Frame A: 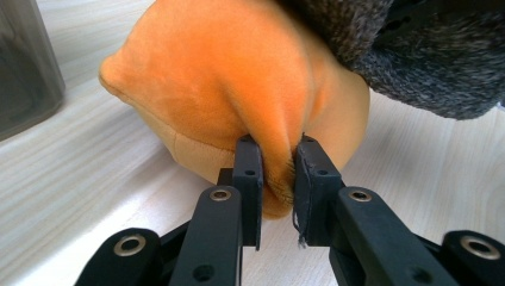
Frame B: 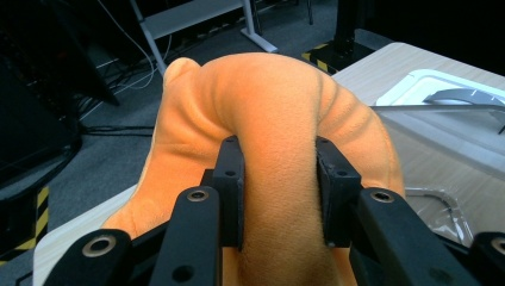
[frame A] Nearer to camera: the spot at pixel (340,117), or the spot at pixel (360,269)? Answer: the spot at pixel (360,269)
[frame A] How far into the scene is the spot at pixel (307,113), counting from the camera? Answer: about 9.5 centimetres
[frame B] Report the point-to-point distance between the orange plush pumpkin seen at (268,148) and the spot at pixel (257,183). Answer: about 1.2 centimetres
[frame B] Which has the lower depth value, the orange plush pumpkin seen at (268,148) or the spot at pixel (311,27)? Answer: the orange plush pumpkin seen at (268,148)
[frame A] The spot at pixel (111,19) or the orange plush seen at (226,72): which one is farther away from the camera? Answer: the spot at pixel (111,19)
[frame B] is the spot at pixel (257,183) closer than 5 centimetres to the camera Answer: no
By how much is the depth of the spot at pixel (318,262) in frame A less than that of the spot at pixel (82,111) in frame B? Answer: 162.8 centimetres
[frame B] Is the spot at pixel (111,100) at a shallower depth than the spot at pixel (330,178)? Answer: no
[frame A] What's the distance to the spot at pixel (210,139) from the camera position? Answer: about 10.8 centimetres
